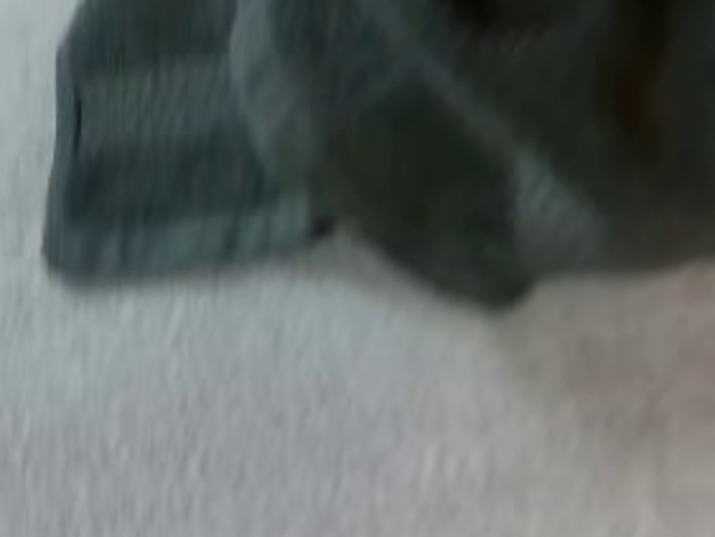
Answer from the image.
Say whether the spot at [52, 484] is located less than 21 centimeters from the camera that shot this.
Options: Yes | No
No
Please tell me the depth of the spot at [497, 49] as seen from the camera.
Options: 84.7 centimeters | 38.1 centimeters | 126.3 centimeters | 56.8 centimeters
38.1 centimeters
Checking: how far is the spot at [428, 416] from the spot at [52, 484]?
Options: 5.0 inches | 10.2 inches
5.0 inches
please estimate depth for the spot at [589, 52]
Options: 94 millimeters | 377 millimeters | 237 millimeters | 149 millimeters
377 millimeters
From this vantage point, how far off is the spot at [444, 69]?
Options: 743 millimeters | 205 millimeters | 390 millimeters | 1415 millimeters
390 millimeters
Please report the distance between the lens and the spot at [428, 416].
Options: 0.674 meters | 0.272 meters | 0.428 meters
0.428 meters
